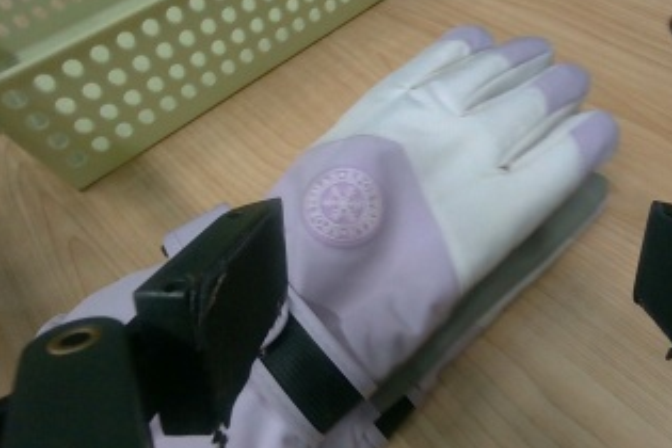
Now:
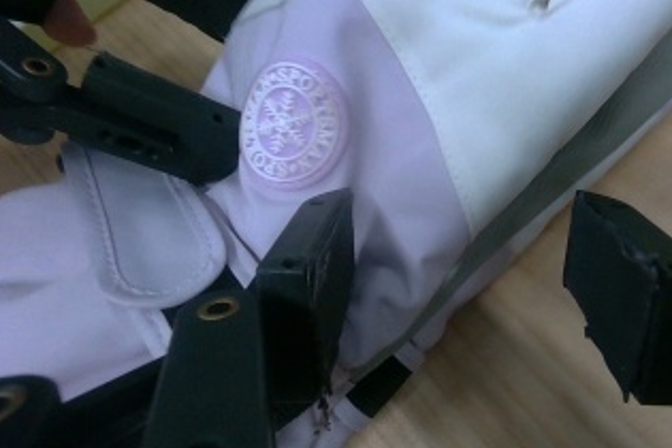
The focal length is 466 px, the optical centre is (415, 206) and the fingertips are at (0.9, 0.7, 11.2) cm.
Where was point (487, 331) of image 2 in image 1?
[462, 382]
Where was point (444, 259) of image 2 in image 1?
[442, 307]
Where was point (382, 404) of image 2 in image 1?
[391, 433]
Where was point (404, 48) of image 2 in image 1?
[425, 181]
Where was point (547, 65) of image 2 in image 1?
[507, 199]
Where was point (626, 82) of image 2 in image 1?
[552, 215]
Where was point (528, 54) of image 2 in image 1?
[496, 192]
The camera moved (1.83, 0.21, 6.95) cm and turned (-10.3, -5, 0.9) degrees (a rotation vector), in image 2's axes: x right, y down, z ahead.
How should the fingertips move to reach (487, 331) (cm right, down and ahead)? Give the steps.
Match in image 1: (462, 382)
Lens distortion: small
Corrected for the turn = (462, 382) rotated by (10.3, 5, -0.9) degrees = (502, 292)
Shift in y = 292 - 331 = -39 px
Pixels from centre = 292 - 206 = 86 px
Depth = (focal length * move down - pixels from centre * move ahead) / shift = (466 * 0.21 - 86 * 6.95) / (-39) = (97.86 - 597.7) / (-39) = -499.84 / (-39) = 12.8 cm
Right of the camera = (x - centre x) * depth / focal length = (487 - 415) * 12.8 / 466 = 2.0 cm
Down from the camera = (y - centre y) * depth / focal length = (331 - 206) * 12.8 / 466 = 3.4 cm
Offset = (right, down, depth) - fingertips = (2.0, 3.4, 12.8) - (0.9, 0.7, 11.2) = (1.1, 2.7, 1.6) cm
Is that point where the fingertips would close? no
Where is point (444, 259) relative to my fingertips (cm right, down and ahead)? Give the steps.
Match in image 1: (442, 307)
Lens distortion: small
Corrected for the turn = (442, 307) rotated by (10.3, 5, -0.9) degrees = (483, 221)
Shift in x = 483 - 444 = 39 px
Pixels from centre = 483 - 415 = 68 px
Depth = (focal length * move right - pixels from centre * move ahead) / shift = (466 * 1.83 - 68 * 6.95) / 39 = (852.78 - 472.6) / 39 = 380.18 / 39 = 9.7 cm
Right of the camera = (x - centre x) * depth / focal length = (444 - 415) * 9.7 / 466 = 0.6 cm
Down from the camera = (y - centre y) * depth / focal length = (259 - 206) * 9.7 / 466 = 1.1 cm
Offset = (right, down, depth) - fingertips = (0.6, 1.1, 9.7) - (0.9, 0.7, 11.2) = (-0.3, 0.4, -1.5) cm
Is that point where the fingertips would close? yes
